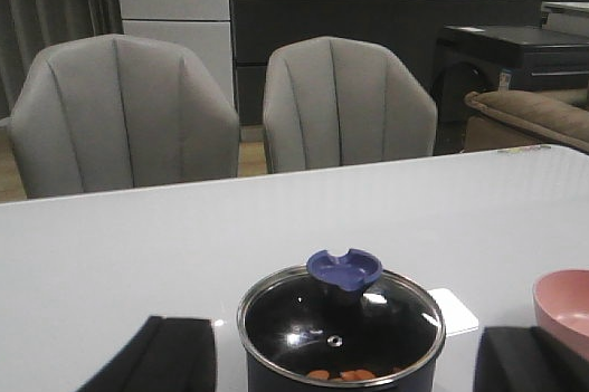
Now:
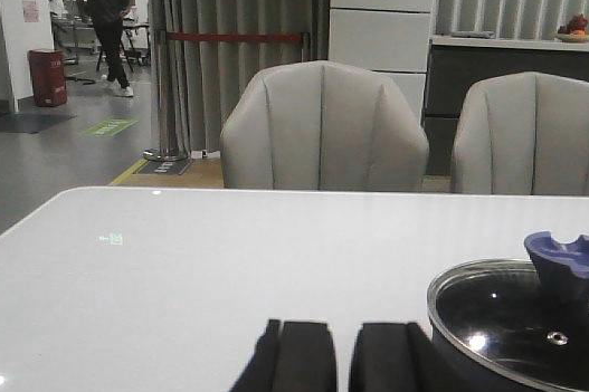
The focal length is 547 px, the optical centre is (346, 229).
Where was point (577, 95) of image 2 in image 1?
[367, 57]
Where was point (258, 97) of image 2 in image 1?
[45, 82]
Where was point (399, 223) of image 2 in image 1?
[216, 216]
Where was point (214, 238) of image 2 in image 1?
[22, 264]
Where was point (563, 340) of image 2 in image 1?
[339, 341]
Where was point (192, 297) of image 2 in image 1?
[12, 338]
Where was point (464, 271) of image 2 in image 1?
[268, 282]
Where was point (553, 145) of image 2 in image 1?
[353, 106]
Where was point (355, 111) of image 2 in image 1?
[158, 87]
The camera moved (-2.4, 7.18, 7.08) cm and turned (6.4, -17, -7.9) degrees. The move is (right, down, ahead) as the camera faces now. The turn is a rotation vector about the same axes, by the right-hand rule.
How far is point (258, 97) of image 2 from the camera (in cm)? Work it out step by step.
In image 1: (45, 82)
Lens distortion: small
With the camera's turn undone = (45, 82) rotated by (-6.4, 17, 7.9) degrees = (251, 133)
Disparity in y = 133 - 97 = 36 px
Pixels from centre = 133 - 229 = -96 px
Depth = (focal length * move down - pixels from centre * move ahead) / disparity = (547 * 7.18 - (-96) * 7.08) / 36 = (3927.46 - (-679.68)) / 36 = 4607.14 / 36 = 128.0 cm
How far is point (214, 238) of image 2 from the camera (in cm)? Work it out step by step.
In image 1: (22, 264)
Lens distortion: small
With the camera's turn undone = (22, 264) rotated by (-6.4, 17, 7.9) degrees = (206, 289)
Disparity in y = 289 - 238 = 51 px
Pixels from centre = 289 - 229 = 60 px
Depth = (focal length * move down - pixels from centre * move ahead) / disparity = (547 * 7.18 - 60 * 7.08) / 51 = (3927.46 - 424.8) / 51 = 3502.66 / 51 = 68.7 cm
